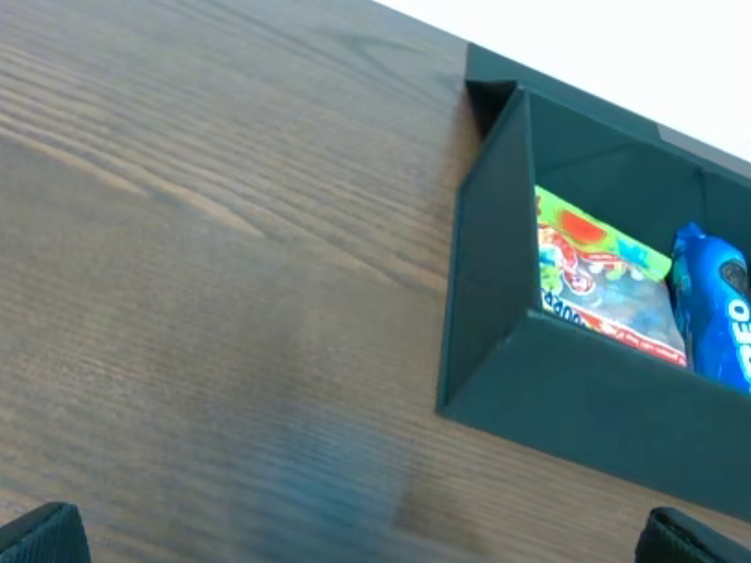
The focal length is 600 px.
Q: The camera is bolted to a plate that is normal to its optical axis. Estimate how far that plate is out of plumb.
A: 42°
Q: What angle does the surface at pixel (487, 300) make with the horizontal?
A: 90°
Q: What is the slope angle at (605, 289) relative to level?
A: 3°
